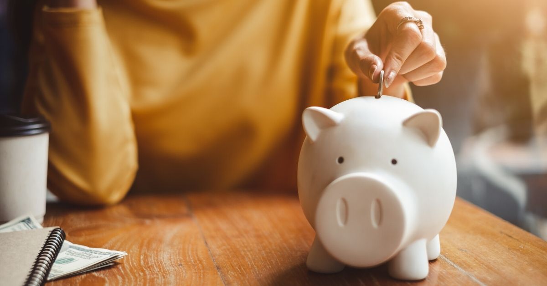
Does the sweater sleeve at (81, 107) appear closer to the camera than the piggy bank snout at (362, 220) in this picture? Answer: Nope.
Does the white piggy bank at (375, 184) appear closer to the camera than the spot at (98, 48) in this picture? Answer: Yep.
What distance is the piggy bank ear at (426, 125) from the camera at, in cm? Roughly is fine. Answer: I'd estimate 61 cm.
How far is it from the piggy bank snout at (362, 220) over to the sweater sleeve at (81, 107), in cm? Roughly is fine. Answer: I get 44 cm.
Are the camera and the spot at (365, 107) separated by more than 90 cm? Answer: Nope.
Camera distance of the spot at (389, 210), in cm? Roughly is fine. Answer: It's roughly 59 cm from the lens.
